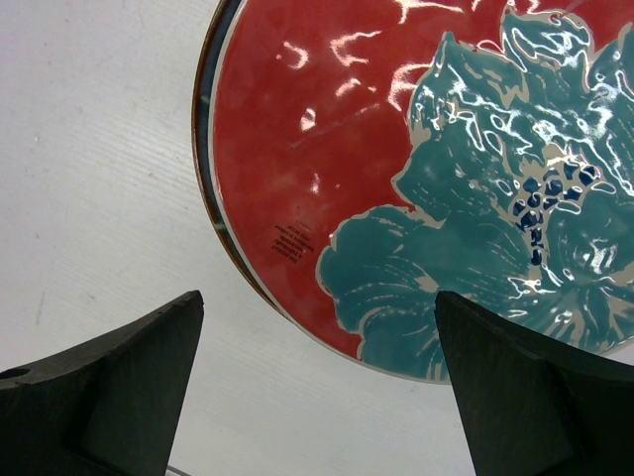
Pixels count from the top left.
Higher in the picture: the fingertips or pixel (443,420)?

the fingertips

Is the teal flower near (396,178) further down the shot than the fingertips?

no

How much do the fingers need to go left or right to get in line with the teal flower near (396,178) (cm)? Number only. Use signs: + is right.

3.7

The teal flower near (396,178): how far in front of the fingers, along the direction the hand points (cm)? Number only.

5.7

